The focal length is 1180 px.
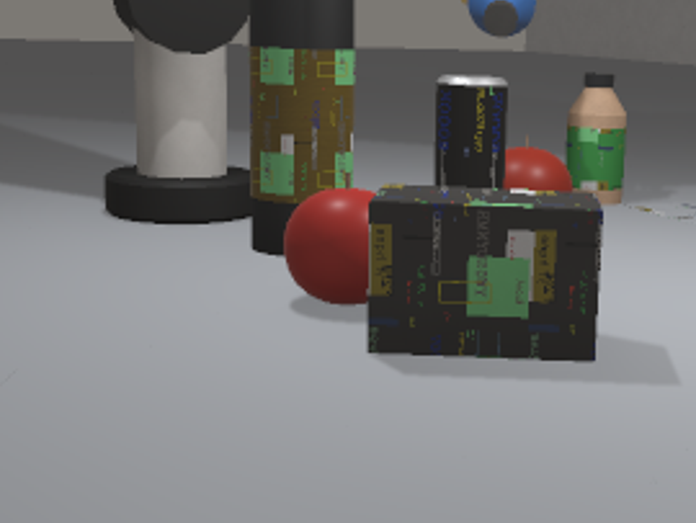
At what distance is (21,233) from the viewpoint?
96.0cm

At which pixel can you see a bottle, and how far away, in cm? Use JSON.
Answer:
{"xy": [596, 140], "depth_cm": 113.6}

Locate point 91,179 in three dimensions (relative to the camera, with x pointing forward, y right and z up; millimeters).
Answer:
(1253, -255, 83)

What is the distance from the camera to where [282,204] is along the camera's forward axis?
2.877 ft

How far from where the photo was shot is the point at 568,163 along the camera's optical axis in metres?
1.162

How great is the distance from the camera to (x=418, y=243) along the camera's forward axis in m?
0.620

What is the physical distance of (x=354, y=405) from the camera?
552mm

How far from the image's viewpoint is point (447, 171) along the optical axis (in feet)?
2.850

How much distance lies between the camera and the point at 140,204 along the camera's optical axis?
1006 mm

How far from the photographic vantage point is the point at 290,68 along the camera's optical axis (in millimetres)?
855

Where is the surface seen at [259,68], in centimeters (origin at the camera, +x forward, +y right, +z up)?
(86.9, -6.2, 13.8)

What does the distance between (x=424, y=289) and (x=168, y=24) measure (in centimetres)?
44.7

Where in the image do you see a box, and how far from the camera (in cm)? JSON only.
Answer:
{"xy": [483, 271], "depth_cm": 61.8}
